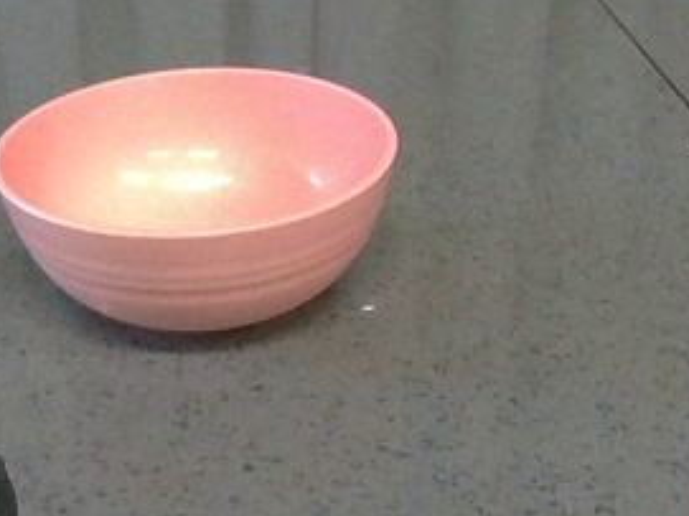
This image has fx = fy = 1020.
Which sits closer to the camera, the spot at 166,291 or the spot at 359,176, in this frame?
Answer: The closer one is the spot at 166,291.
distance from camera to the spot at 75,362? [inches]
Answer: Roughly 12.8 in.
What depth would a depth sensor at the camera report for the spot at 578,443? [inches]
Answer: Somewhere near 11.5 in.
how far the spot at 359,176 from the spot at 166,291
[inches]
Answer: roughly 3.6 in
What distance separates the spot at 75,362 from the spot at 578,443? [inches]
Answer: 6.2 in
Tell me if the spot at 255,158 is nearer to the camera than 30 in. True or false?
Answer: True
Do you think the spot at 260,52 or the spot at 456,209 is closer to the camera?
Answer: The spot at 456,209 is in front.
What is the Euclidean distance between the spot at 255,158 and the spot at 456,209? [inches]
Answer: 3.4 in or so.
